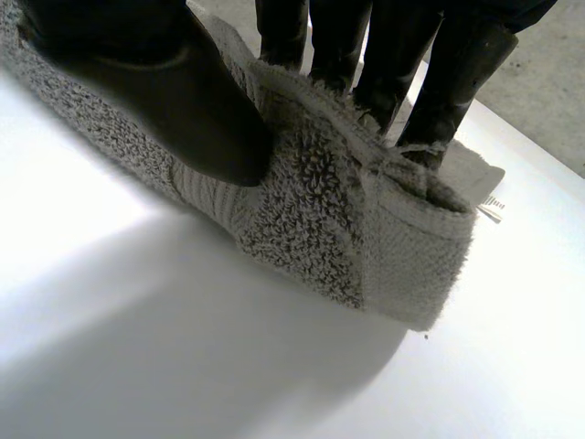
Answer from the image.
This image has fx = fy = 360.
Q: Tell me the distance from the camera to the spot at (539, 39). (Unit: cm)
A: 57.1 centimetres
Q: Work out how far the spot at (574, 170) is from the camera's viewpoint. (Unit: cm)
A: 59.4 centimetres
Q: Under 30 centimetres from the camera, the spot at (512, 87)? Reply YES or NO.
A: NO
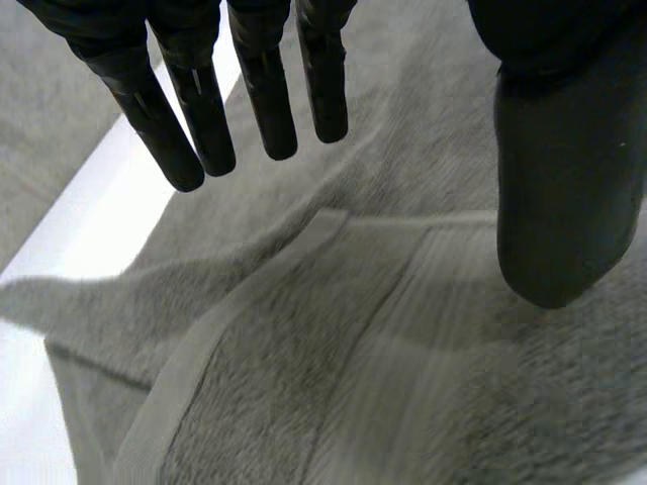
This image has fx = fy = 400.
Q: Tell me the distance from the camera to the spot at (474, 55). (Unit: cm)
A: 21.7 centimetres
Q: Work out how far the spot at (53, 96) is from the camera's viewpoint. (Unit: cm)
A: 56.7 centimetres
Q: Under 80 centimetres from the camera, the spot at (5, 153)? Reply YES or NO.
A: YES
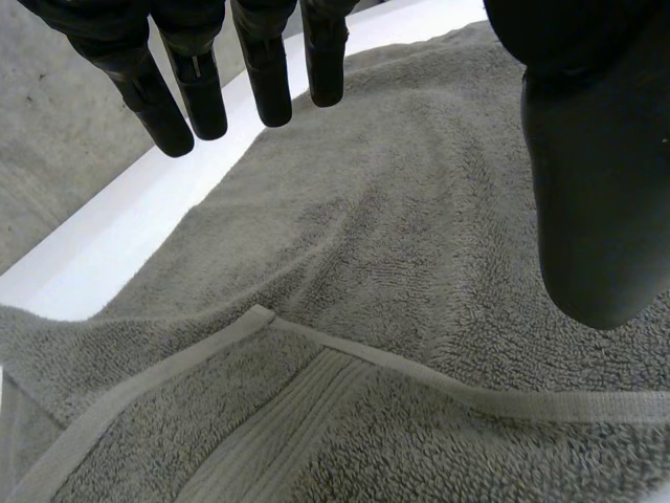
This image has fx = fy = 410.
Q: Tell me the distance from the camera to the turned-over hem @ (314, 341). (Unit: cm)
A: 19.9 centimetres
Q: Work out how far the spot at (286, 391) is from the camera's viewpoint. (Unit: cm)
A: 18.0 centimetres
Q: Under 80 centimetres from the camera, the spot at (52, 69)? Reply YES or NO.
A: YES
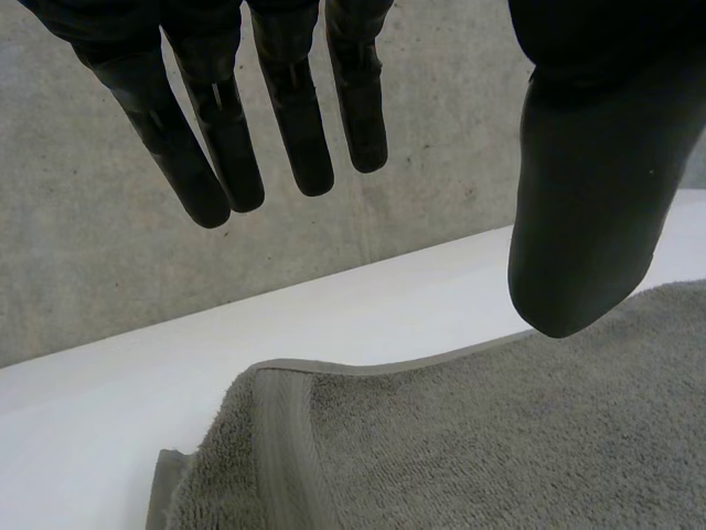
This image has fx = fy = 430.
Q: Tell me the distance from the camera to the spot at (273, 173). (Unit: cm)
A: 62.9 centimetres
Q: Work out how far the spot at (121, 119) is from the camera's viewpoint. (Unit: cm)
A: 54.6 centimetres
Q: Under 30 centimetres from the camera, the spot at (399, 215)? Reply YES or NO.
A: NO
